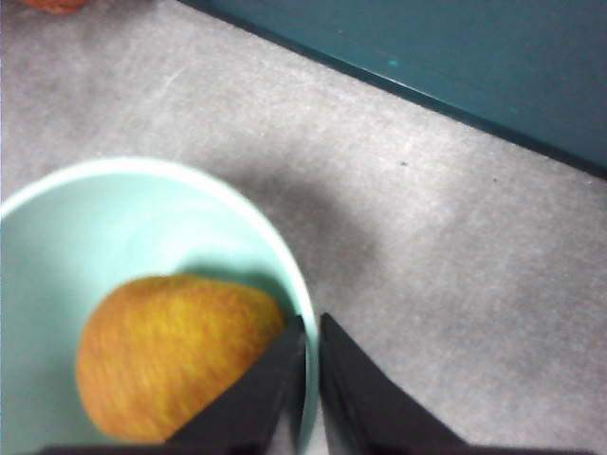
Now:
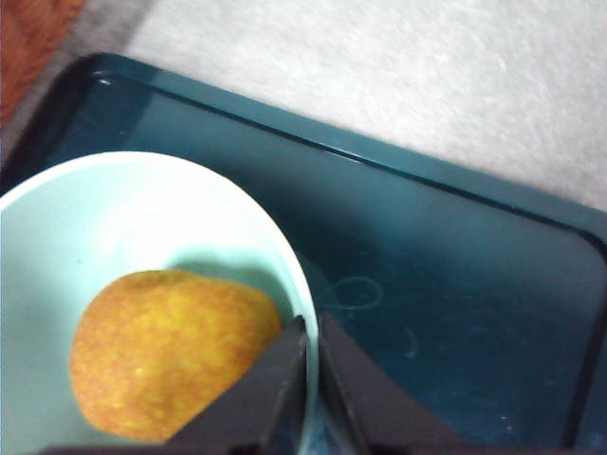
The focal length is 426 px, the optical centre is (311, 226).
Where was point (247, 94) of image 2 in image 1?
out of view
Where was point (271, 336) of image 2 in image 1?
moved
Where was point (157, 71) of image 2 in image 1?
out of view
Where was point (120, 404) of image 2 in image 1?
moved
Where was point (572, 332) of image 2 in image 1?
out of view
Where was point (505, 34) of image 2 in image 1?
out of view
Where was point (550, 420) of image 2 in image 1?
out of view
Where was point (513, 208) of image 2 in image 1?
out of view
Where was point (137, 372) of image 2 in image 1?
moved
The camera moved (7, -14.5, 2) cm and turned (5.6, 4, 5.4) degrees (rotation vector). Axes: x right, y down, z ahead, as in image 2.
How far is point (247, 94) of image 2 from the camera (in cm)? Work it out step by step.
Same point in image 1: out of view, so can't triangulate
Depth by eye ≈ 20.0 cm
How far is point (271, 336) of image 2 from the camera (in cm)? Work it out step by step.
Same point in image 1: it moved, so can't triangulate
Depth by eye ≈ 12.7 cm
